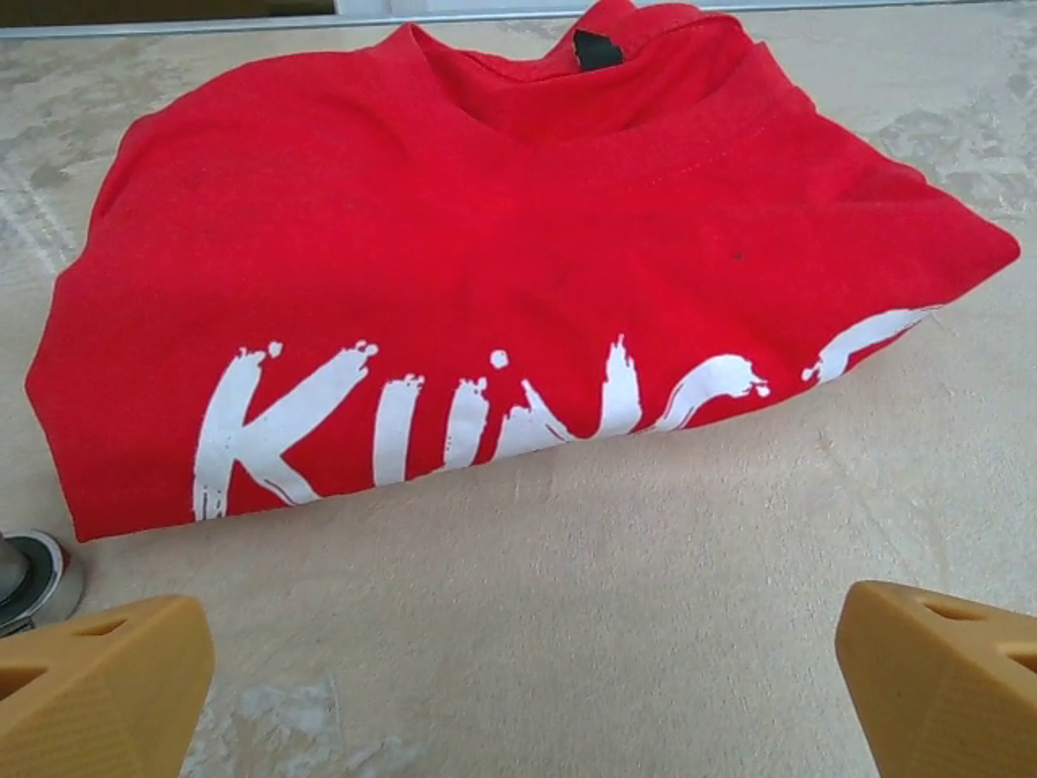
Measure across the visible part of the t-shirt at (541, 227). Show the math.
True size ≈ 24.7 cm
Opposite edges: (46, 326), (890, 159)
Apparent size = sqrt((890 - 46)^2 + (326 - 159)^2) = 860 px
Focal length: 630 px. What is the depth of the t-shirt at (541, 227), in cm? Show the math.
Distance from the camera = focal length * true size / apparent size = 630 * 24.7 / 860 = 18.1 cm
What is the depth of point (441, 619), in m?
0.154
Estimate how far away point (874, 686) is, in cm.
8.6
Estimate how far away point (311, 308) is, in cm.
16.3
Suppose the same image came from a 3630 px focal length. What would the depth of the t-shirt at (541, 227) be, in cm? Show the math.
Distance from the camera = focal length * true size / apparent size = 3630 * 24.7 / 860 = 104.3 cm
